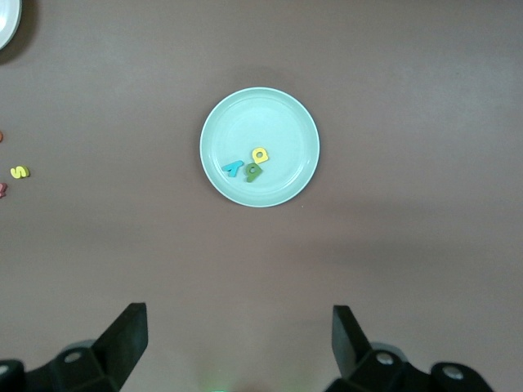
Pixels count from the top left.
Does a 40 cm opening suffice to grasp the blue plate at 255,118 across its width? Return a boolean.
True
